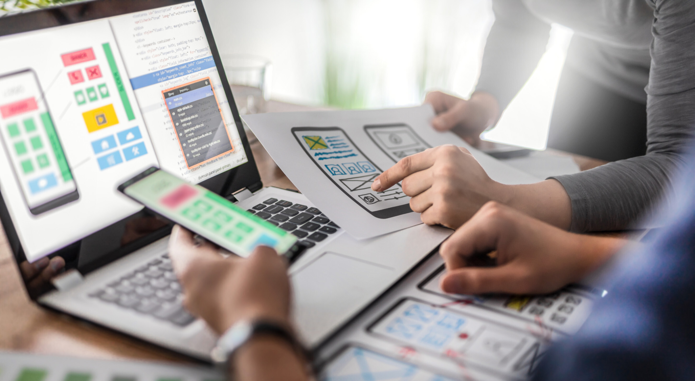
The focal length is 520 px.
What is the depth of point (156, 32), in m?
0.443
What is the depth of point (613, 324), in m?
0.271
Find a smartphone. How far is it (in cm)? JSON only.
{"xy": [208, 214], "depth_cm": 36.5}
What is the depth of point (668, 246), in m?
0.279
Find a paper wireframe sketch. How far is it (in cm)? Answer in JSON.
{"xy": [358, 161], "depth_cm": 52.0}
